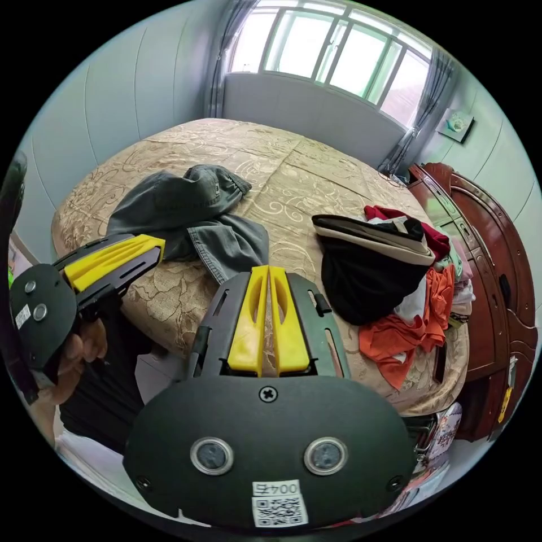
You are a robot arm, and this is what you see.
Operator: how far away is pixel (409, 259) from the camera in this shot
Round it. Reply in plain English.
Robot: The camera is separated from pixel (409, 259) by 0.32 m.
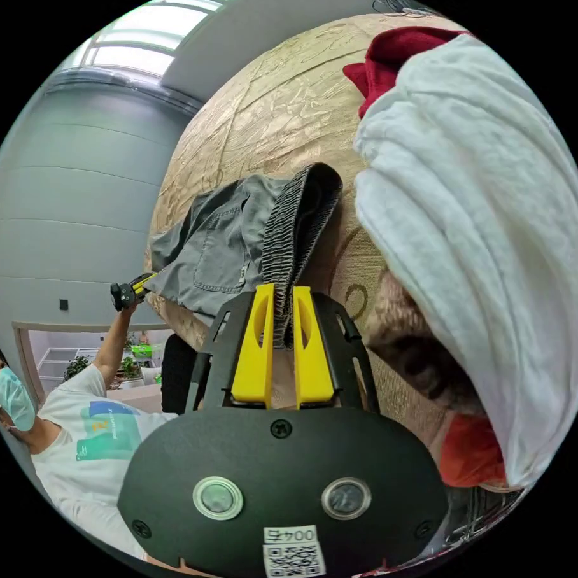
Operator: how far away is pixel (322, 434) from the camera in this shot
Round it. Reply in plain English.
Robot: The camera is separated from pixel (322, 434) by 0.04 m.
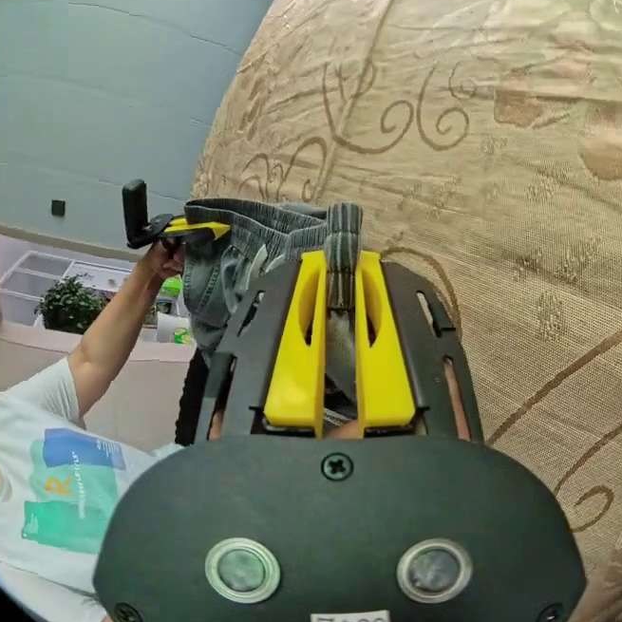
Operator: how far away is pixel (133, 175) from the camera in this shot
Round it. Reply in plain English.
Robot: The camera is separated from pixel (133, 175) by 1.68 m.
